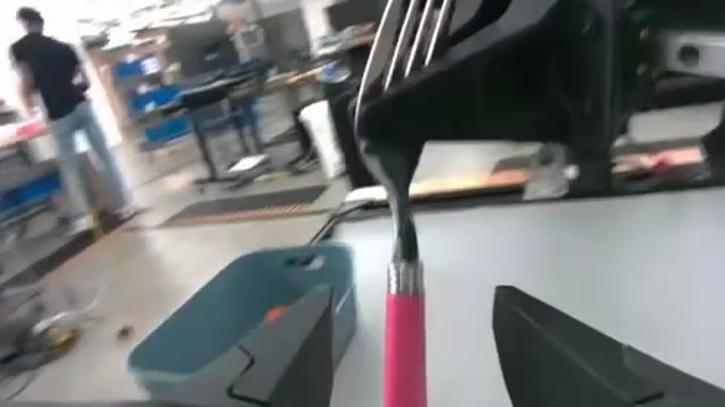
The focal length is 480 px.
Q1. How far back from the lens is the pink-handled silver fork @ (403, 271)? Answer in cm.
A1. It's 14.4 cm away.

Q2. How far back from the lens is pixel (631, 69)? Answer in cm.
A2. It's 13.9 cm away.

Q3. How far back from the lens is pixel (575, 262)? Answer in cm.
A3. It's 47.6 cm away.

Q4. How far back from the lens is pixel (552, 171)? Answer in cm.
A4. It's 67.5 cm away.

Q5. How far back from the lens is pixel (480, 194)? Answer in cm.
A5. It's 69.5 cm away.

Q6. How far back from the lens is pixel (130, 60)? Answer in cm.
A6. It's 545.0 cm away.

